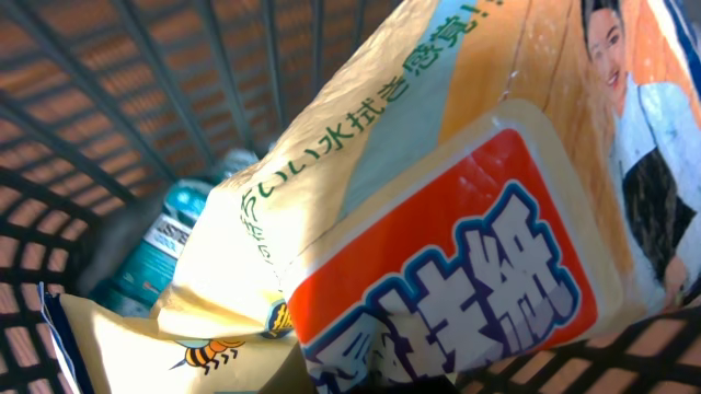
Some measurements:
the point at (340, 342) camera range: 6.6 centimeters.
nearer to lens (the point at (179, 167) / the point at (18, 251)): The point at (18, 251).
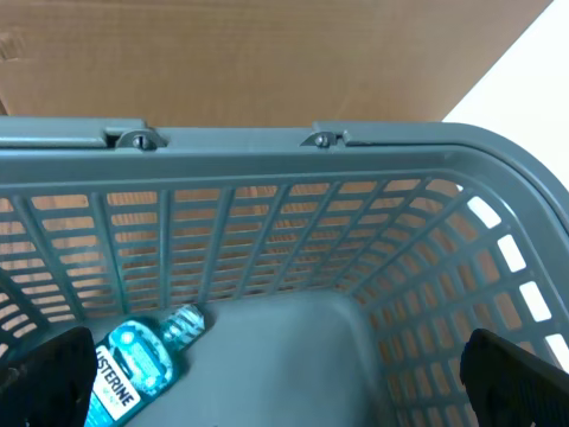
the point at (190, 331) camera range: 35.8 centimeters.
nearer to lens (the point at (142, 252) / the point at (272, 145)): The point at (272, 145).
